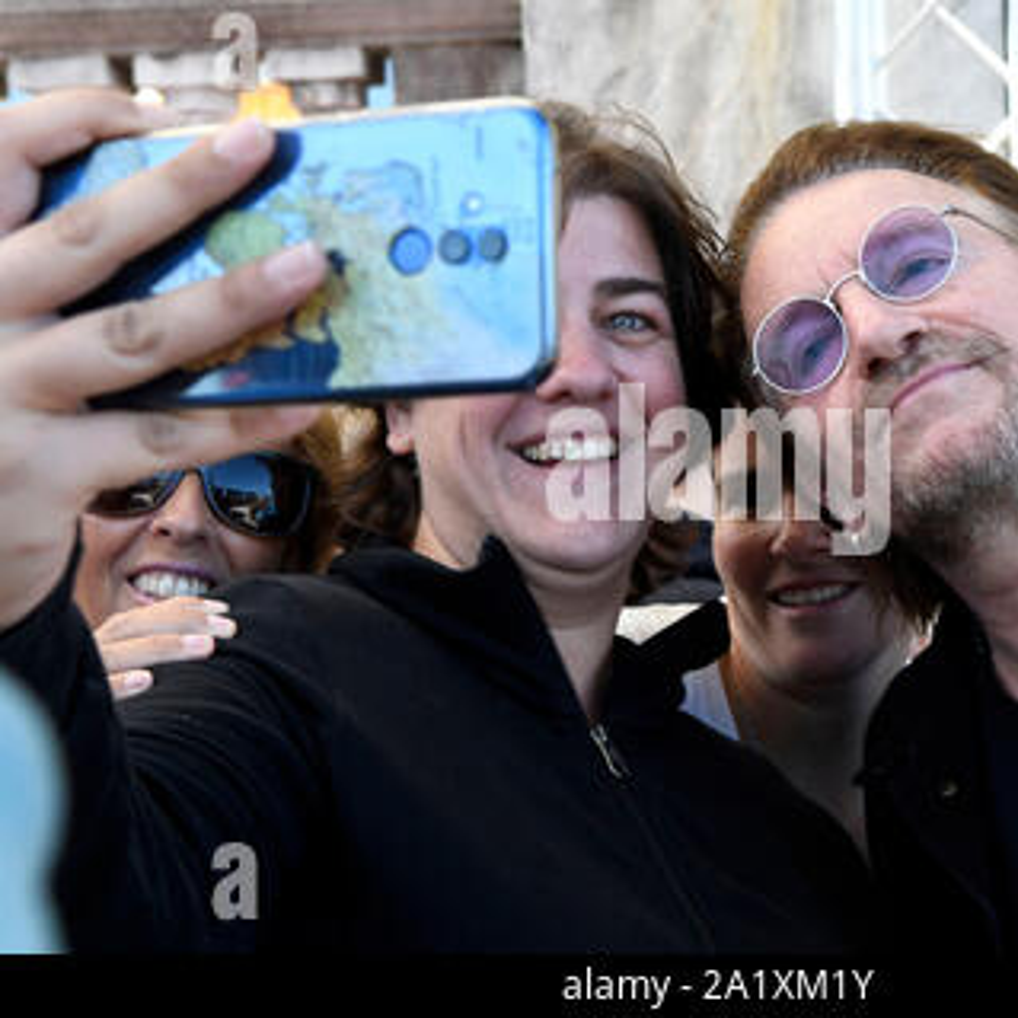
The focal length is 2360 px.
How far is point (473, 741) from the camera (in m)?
0.94
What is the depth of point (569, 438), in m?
1.04
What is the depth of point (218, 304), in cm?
69.1
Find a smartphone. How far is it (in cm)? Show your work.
Pixel: (381, 240)
Edge pixels: (68, 311), (553, 240)
Apparent size = sqrt((553 - 68)**2 + (311 - 240)**2) = 490 px
True size ~ 15.0 cm
Distance from the camera = focal length * true size / apparent size = 2360 * 15.0 / 490 = 72.2 cm
